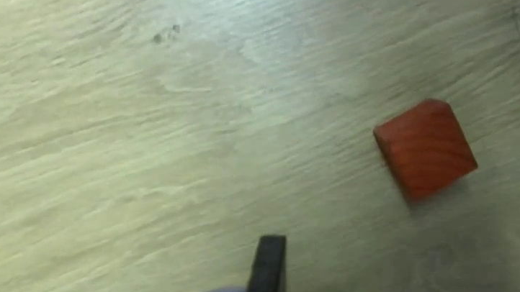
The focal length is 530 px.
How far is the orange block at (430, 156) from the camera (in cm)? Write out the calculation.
Physical size: about 4.6 cm
Opposite edges: (405, 111), (447, 185)
Size in pixels = sqrt((447 - 405)^2 + (185 - 111)^2) = 85 px
Depth = focal length * physical size / size in pixels = 530 * 4.6 / 85 = 28.7 cm
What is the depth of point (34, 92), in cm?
28.8
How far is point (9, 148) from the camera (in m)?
0.29
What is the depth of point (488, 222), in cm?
32.7
